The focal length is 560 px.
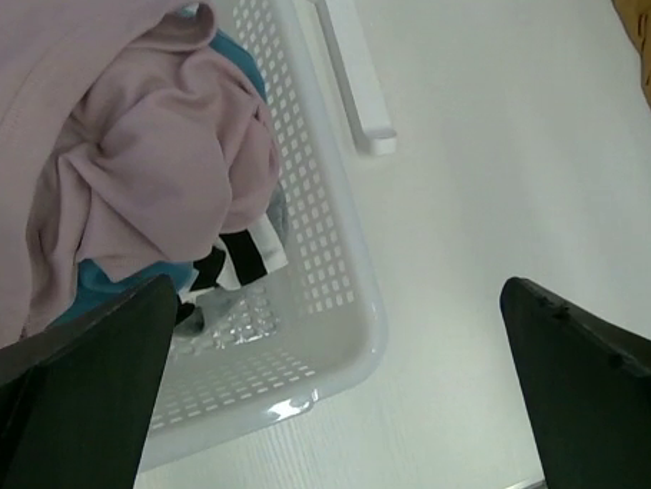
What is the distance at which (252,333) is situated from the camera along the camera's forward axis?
433 millimetres

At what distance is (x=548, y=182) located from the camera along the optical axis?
553 millimetres

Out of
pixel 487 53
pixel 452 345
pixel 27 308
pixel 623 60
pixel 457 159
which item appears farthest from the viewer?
pixel 623 60

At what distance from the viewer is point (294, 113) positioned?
385 millimetres

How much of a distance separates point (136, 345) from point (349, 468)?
14.01 inches

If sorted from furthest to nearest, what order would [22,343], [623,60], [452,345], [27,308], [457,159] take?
[623,60], [457,159], [452,345], [27,308], [22,343]

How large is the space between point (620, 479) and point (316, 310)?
0.320 metres

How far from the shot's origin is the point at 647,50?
2.055ft

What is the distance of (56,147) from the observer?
0.288 meters

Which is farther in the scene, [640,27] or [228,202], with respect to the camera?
[640,27]

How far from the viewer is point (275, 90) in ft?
1.310

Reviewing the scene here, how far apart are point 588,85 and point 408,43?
22.2 centimetres

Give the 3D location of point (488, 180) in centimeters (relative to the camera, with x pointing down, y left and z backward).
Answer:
(-6.2, -15.8, -53.1)

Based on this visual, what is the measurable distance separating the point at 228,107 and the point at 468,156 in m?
0.283

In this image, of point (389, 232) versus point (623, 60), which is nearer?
point (389, 232)

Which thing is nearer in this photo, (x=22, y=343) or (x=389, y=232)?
(x=22, y=343)

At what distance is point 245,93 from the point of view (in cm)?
33.0

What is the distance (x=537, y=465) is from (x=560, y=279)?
0.171 metres

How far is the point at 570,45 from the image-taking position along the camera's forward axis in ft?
1.975

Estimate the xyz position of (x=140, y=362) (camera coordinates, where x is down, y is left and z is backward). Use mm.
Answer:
(26, 40, -125)

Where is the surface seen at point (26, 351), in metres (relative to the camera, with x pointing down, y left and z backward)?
(0.018, 0.049, -0.095)

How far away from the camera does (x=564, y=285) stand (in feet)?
1.747

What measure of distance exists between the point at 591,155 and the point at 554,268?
0.141 meters
